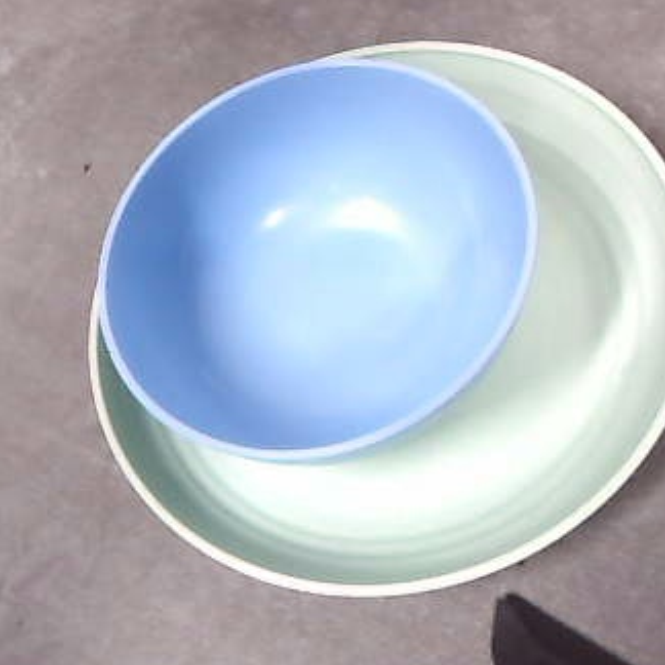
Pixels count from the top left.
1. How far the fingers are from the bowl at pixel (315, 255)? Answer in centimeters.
24.0 cm.
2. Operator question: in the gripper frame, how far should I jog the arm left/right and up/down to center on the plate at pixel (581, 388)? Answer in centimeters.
Right: 11.2 cm and down: 2.9 cm.
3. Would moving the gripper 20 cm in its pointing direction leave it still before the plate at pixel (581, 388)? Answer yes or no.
No.
